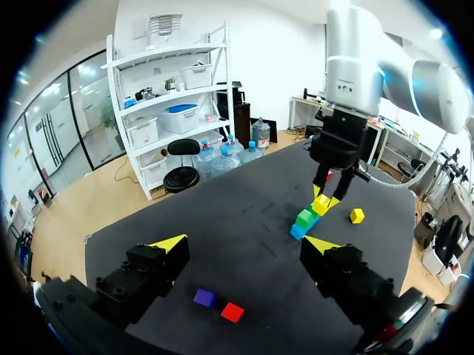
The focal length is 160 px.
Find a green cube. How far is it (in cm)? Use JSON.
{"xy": [305, 218], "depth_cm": 31.4}
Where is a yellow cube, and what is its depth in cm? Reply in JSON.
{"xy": [320, 206], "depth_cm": 29.6}
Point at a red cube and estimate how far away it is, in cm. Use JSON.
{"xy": [232, 312], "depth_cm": 19.1}
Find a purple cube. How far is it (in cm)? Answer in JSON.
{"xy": [204, 297], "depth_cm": 21.1}
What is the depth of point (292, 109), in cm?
256.8
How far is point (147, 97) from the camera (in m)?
1.097
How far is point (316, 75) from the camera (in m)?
2.346
